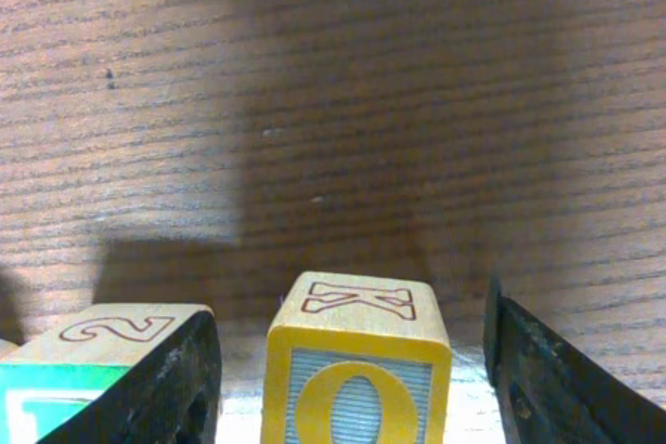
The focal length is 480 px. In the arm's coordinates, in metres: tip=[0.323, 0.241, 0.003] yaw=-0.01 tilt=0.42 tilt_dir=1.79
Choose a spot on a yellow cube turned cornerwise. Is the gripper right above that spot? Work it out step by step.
Yellow cube turned cornerwise: at (359, 345)
Where the gripper would land: (342, 351)
Error right in the picture ≈ 0.005 m
Error up in the picture ≈ 0.008 m
Picture right, in the arm's axes = (cos(yaw), sin(yaw)) = (cos(-0.01), sin(-0.01)) = (1.000, -0.010)
Picture up, in the arm's axes = (-sin(yaw), cos(yaw)) = (0.010, 1.000)
Move = error right × picture right + error up × picture up = 0.005 × (1.000, -0.010) + 0.008 × (0.010, 1.000) = (0.005, 0.008) m
Goal = tip + move = (0.323, 0.241) + (0.005, 0.008) = (0.328, 0.249) m
Distance to move = √(0.005² + 0.008²) = 0.009 m
Lined up (within 0.02 m)? 0.009 < 0.02, so yes
